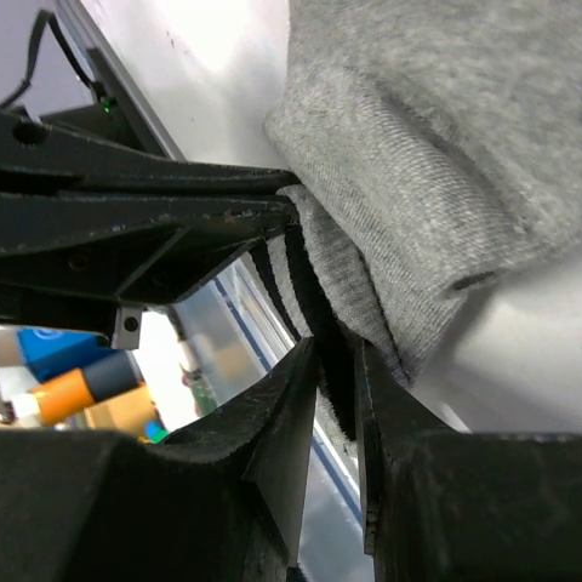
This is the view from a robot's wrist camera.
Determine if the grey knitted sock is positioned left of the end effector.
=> Nope.
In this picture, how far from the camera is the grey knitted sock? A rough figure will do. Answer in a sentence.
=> The distance from the camera to the grey knitted sock is 3 inches.
